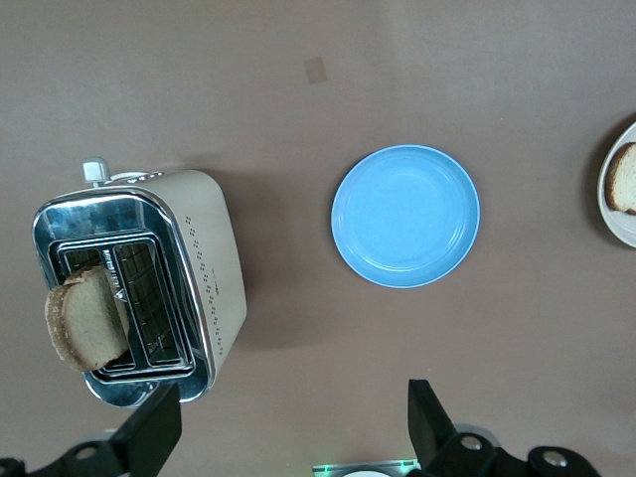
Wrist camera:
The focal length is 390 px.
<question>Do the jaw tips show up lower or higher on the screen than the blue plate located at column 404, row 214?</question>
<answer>lower</answer>
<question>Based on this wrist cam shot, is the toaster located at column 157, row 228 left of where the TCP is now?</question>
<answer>yes</answer>
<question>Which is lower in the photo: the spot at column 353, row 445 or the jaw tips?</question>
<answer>the spot at column 353, row 445</answer>
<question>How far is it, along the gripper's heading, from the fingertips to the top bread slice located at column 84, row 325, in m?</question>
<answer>0.209 m</answer>
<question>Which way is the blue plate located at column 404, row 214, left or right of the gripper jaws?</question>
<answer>right</answer>
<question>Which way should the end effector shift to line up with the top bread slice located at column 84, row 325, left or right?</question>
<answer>left</answer>
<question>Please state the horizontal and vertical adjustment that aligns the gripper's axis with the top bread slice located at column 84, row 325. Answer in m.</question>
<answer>0.223 m to the left, 0.038 m down</answer>
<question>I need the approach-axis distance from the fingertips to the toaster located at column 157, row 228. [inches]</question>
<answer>8.4 in</answer>
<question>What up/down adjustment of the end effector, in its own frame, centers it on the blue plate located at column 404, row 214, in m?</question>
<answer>0.069 m up</answer>
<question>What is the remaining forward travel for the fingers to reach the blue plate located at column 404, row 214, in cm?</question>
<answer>37.7 cm</answer>
